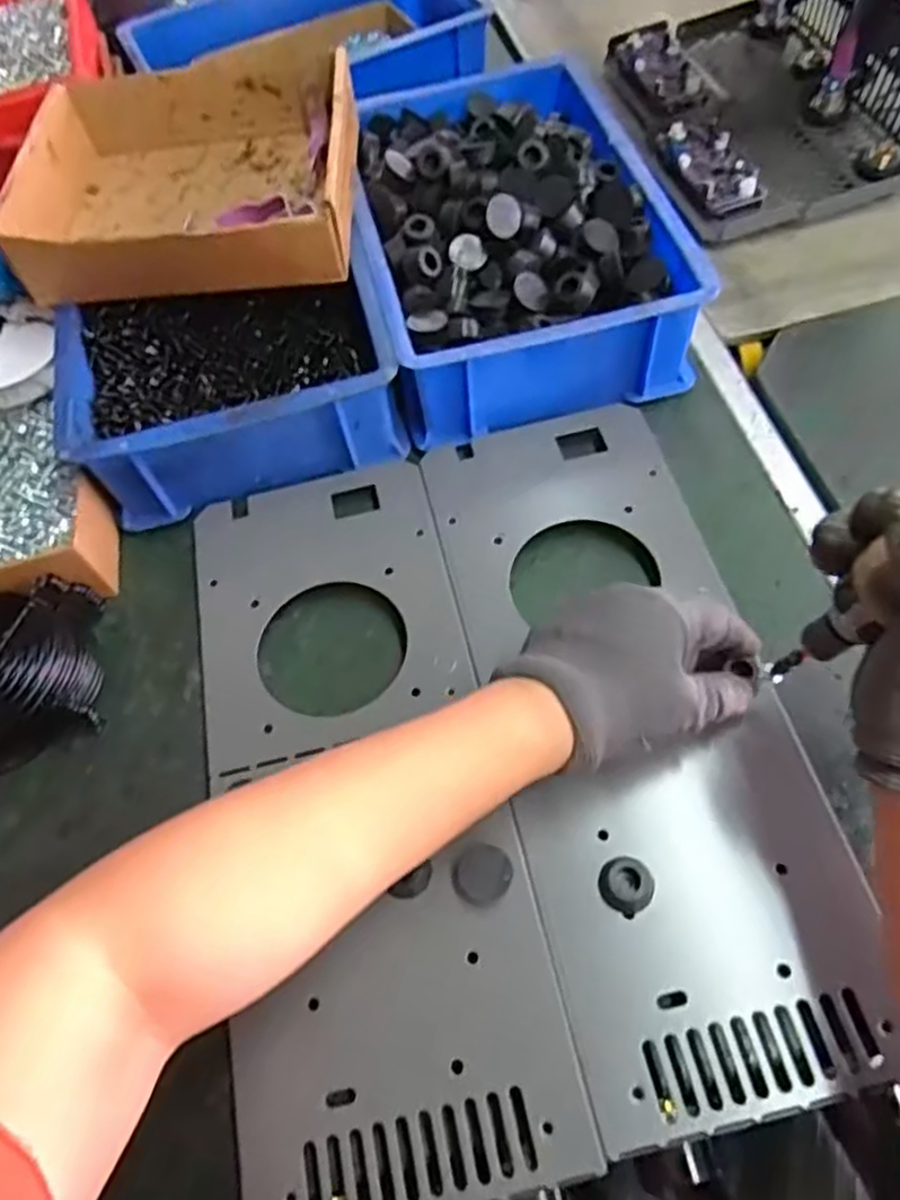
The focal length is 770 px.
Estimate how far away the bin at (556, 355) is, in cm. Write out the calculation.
Edges: (496, 72), (573, 414)
Actual size ≈ 25.2 cm
Size in pixels = √((573 - 496)² + (414 - 72)²) = 351 px
Depth = focal length × actual size / size in pixels = 770 × 25.2 / 351 = 55.3 cm
